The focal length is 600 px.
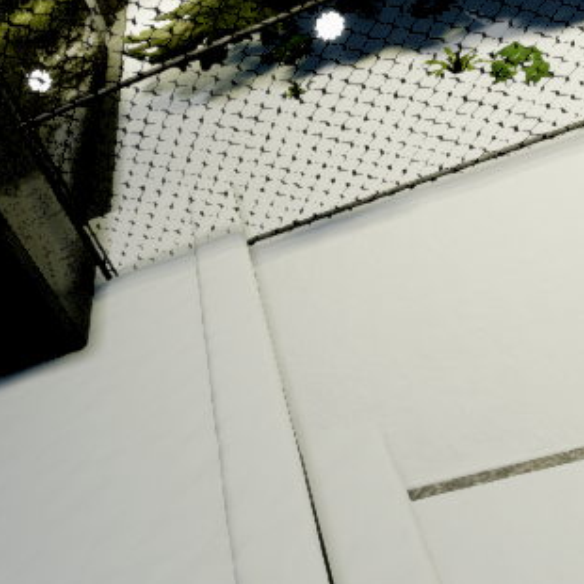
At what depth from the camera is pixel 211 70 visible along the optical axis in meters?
7.17

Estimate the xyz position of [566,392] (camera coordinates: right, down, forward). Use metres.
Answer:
(1.20, 0.46, 3.07)

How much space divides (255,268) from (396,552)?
6.82 ft

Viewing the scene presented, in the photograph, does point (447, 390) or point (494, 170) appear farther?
point (494, 170)

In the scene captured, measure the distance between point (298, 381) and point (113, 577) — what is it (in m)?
1.35

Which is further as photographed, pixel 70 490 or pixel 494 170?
pixel 494 170

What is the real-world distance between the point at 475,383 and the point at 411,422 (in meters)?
0.36

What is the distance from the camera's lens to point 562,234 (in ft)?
12.1

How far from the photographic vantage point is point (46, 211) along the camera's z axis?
3728mm

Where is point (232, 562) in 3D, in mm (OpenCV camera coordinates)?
(-265, 1122, 2526)

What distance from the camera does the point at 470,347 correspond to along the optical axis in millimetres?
3272

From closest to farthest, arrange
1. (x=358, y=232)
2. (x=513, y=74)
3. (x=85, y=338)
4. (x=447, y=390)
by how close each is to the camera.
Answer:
(x=447, y=390), (x=85, y=338), (x=358, y=232), (x=513, y=74)

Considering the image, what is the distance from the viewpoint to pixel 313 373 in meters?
3.35

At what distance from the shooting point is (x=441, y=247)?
12.6ft

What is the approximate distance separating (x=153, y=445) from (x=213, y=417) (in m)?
0.35

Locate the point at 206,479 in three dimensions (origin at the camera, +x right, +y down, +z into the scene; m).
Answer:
(-0.42, 0.89, 2.84)

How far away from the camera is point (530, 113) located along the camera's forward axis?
15.3 feet

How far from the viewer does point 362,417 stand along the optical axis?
10.3ft

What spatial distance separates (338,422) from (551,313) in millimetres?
1187

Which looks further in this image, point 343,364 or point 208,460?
point 343,364

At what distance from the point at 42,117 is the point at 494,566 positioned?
3.22 metres

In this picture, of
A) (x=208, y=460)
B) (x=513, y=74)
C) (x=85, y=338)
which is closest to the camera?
(x=208, y=460)

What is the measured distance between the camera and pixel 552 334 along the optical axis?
3241 millimetres
